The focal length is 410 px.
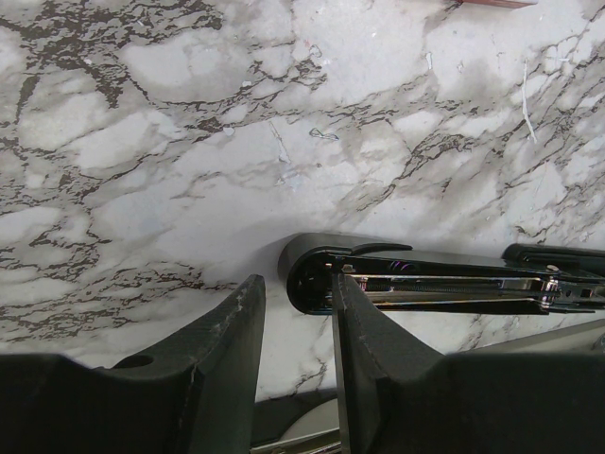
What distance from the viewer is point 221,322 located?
0.320 feet

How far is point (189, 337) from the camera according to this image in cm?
8.8

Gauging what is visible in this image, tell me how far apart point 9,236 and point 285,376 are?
0.402ft

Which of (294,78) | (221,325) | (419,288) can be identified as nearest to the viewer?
(221,325)

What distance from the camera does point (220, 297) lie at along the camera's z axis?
167 mm

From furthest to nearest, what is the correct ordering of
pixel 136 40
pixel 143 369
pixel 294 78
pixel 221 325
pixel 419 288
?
pixel 419 288
pixel 294 78
pixel 136 40
pixel 221 325
pixel 143 369

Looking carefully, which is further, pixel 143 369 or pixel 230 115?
pixel 230 115

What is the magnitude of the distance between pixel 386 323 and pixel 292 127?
0.089 metres

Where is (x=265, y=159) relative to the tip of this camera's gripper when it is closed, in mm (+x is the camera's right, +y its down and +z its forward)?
(-13, -46, 8)

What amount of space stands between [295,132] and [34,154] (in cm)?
8.6

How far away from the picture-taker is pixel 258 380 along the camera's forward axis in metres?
0.185

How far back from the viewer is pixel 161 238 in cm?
15.1

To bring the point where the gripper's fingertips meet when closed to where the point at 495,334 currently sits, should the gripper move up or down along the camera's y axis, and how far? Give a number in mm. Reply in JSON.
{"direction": "down", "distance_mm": 44}

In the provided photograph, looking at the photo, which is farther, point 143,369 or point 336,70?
point 336,70

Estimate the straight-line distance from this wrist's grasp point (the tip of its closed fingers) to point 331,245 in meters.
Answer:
0.024

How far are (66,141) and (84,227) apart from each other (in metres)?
0.029

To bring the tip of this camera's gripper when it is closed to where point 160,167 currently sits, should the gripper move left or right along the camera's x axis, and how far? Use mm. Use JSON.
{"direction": "left", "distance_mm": 48}

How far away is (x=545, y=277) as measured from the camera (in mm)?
201

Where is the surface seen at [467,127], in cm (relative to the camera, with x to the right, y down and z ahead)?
(7.7, -4.6, 18.8)

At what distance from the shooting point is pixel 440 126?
182 millimetres

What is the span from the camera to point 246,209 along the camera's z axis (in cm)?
16.0

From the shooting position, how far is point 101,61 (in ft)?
0.423

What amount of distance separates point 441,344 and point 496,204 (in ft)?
0.270

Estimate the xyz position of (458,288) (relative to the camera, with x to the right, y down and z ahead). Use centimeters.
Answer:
(7.2, 2.8, 18.4)

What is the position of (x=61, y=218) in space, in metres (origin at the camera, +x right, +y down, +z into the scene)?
(-0.079, -0.003, 0.137)

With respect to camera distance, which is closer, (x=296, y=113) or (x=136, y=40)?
(x=136, y=40)

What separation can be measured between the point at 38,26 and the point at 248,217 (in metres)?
0.087
